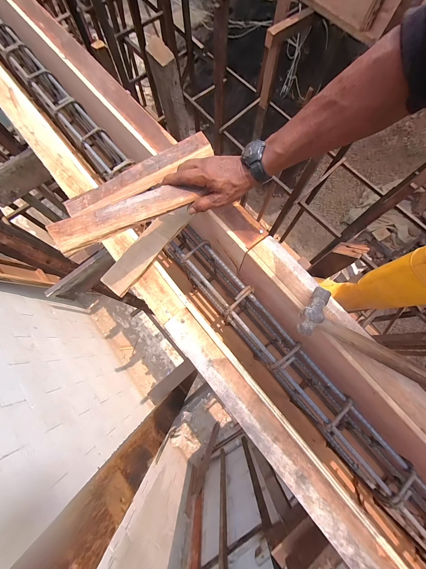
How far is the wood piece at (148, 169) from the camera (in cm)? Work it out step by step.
Opposite edges: (68, 214), (209, 142)
Actual size ≈ 35.8 cm
Apparent size = √((209 - 68)² + (214 - 142)²) = 158 px
Focal length ≈ 220 px
Depth = focal length · actual size / apparent size = 220 · 35.8 / 158 = 49.8 cm
